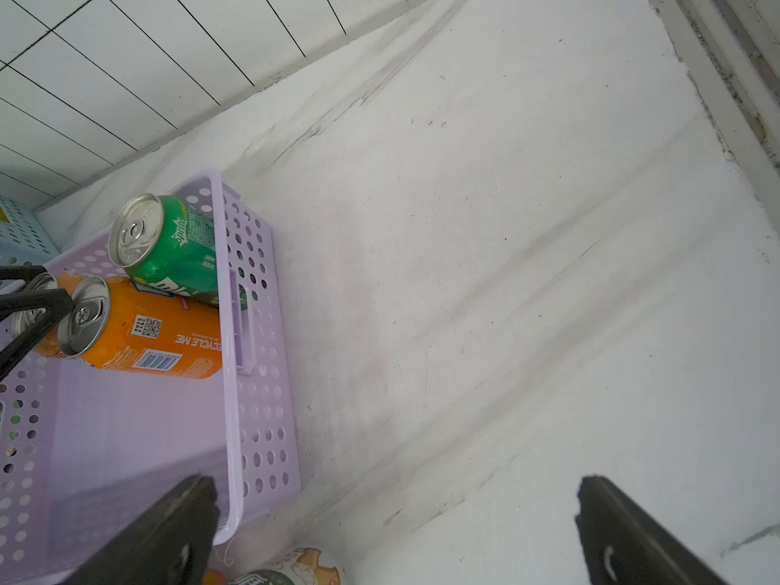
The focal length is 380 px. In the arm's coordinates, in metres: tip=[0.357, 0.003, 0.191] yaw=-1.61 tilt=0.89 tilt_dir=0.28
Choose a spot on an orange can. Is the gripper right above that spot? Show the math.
Orange can: pixel (136, 330)
Going straight down, the gripper lands at: (494, 459)
Error right in the image ≈ -0.234 m
Error up in the image ≈ 0.079 m
Image right, in the arm's axes = (cos(yaw), sin(yaw)) = (cos(-1.61), sin(-1.61)) = (-0.039, -0.999)
Image up, in the arm's axes = (-sin(yaw), cos(yaw)) = (0.999, -0.039)
Move = error right × image right + error up × image up = -0.234 × (-0.039, -0.999) + 0.079 × (0.999, -0.039) = (0.088, 0.231) m
Target = tip + move = (0.357, 0.003) + (0.088, 0.231) = (0.445, 0.234) m
Length of the move = √(0.088² + 0.231²) = 0.247 m
Lined up (within 0.02 m)? 0.247 ≥ 0.02, so no
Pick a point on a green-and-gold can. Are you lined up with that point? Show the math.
Green-and-gold can: pixel (162, 250)
Going straight down, the gripper lands at: (494, 459)
Error right in the image ≈ -0.205 m
Error up in the image ≈ 0.127 m
Image right, in the arm's axes = (cos(yaw), sin(yaw)) = (cos(-1.61), sin(-1.61)) = (-0.039, -0.999)
Image up, in the arm's axes = (-sin(yaw), cos(yaw)) = (0.999, -0.039)
Move = error right × image right + error up × image up = -0.205 × (-0.039, -0.999) + 0.127 × (0.999, -0.039) = (0.135, 0.200) m
Target = tip + move = (0.357, 0.003) + (0.135, 0.200) = (0.492, 0.203) m
Length of the move = √(0.135² + 0.200²) = 0.241 m
Lined up (within 0.02 m)? 0.241 ≥ 0.02, so no
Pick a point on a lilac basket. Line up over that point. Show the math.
Lilac basket: pixel (103, 437)
Going straight down, the gripper lands at: (494, 459)
Error right in the image ≈ -0.394 m
Error up in the image ≈ 0.011 m
Image right, in the arm's axes = (cos(yaw), sin(yaw)) = (cos(-1.61), sin(-1.61)) = (-0.039, -0.999)
Image up, in the arm's axes = (-sin(yaw), cos(yaw)) = (0.999, -0.039)
Move = error right × image right + error up × image up = -0.394 × (-0.039, -0.999) + 0.011 × (0.999, -0.039) = (0.026, 0.393) m
Target = tip + move = (0.357, 0.003) + (0.026, 0.393) = (0.383, 0.396) m
Length of the move = √(0.026² + 0.393²) = 0.394 m
Lined up before the move (within 0.02 m)? 0.394 ≥ 0.02, so no
